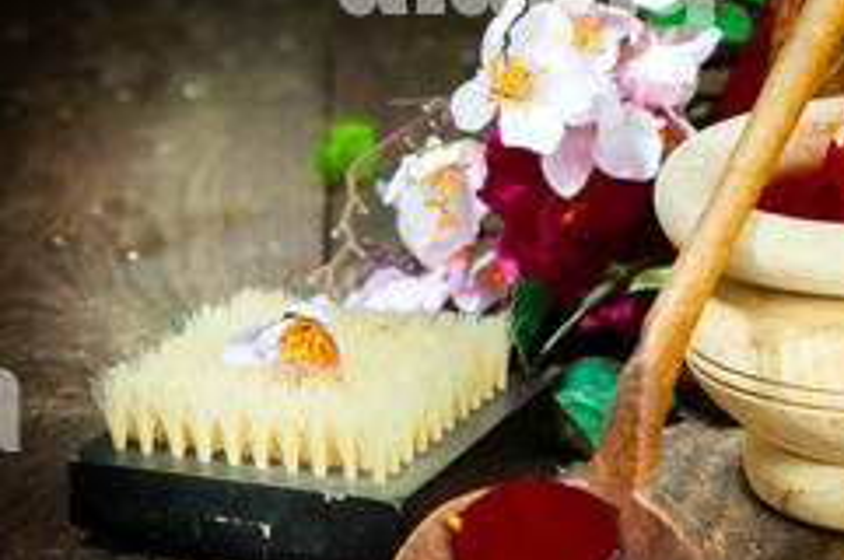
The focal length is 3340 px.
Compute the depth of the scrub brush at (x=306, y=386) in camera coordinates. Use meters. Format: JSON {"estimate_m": 0.71}
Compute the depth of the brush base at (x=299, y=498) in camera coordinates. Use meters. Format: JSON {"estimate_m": 0.69}
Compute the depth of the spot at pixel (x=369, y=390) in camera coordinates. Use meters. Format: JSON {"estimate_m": 0.71}
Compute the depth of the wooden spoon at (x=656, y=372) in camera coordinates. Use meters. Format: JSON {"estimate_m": 0.67}
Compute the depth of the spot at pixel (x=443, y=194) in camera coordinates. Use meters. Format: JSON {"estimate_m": 0.78}
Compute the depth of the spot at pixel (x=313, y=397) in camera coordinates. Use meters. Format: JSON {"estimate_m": 0.71}
